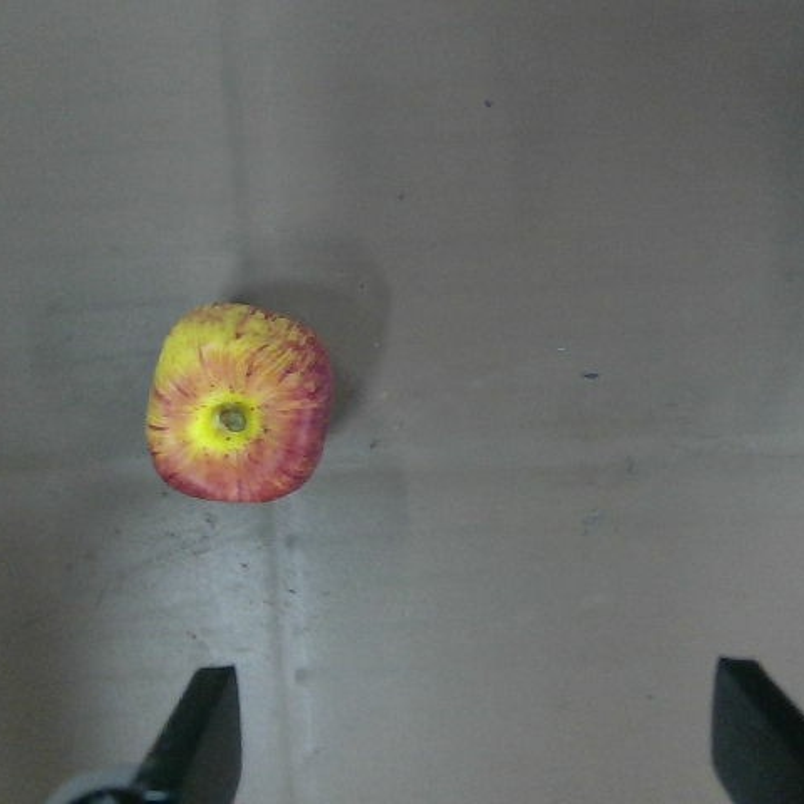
required lateral move for the apple: left
approach-axis distance from the gripper tips to the apple (centimeters): 9.7
Tool tip up/down in camera frame to the apple: up
